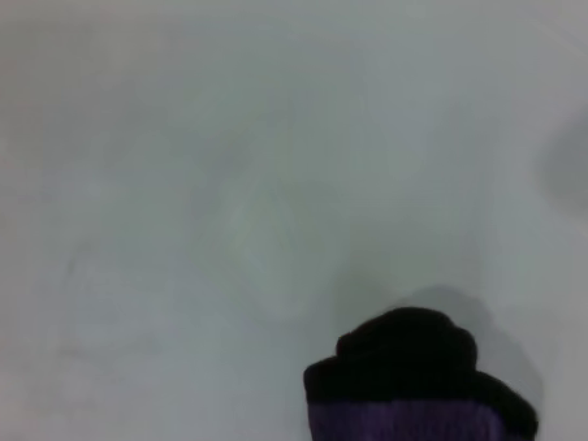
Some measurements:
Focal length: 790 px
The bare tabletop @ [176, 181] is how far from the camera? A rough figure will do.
26 centimeters
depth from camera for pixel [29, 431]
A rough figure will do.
25 centimeters
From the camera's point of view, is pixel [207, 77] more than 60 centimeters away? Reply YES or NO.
NO
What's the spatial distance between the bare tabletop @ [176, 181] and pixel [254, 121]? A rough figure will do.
3 centimeters
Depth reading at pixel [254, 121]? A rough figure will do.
26 centimeters
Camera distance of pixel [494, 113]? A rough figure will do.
25 centimeters
